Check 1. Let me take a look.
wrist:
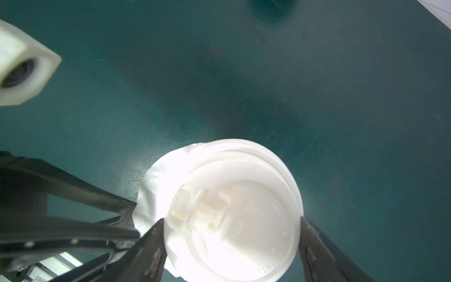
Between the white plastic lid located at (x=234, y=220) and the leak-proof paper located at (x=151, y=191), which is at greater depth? The leak-proof paper
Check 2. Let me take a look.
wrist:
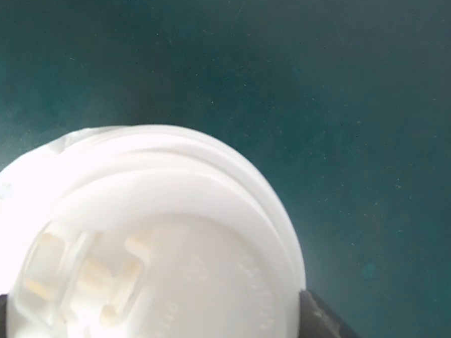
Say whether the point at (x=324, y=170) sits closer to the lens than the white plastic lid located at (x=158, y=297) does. No
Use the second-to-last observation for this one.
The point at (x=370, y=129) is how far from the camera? About 0.301 meters
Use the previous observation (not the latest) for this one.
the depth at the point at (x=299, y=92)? About 0.295 meters
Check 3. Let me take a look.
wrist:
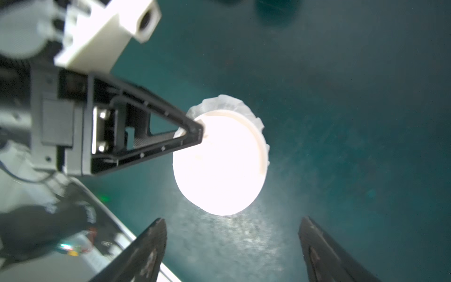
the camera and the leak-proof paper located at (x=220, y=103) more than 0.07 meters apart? Yes
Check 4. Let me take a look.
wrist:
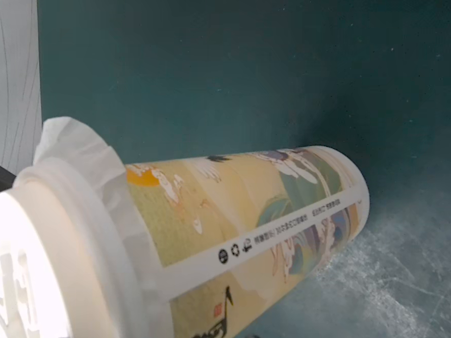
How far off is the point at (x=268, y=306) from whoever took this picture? About 0.139 meters
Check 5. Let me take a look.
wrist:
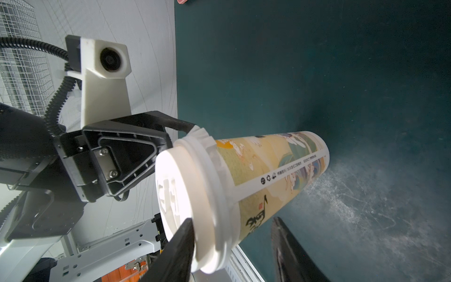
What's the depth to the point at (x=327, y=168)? About 0.201 meters
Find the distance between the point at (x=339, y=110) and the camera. About 0.185 meters
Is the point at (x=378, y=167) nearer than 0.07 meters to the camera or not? No
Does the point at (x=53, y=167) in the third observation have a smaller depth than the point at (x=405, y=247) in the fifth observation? Yes
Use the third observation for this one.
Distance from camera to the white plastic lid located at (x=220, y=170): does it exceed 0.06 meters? Yes
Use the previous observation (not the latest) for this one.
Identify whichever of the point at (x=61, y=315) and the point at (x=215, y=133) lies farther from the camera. The point at (x=215, y=133)
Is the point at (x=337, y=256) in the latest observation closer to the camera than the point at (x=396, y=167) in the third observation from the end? Yes
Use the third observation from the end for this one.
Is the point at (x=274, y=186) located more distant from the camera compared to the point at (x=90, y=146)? Yes
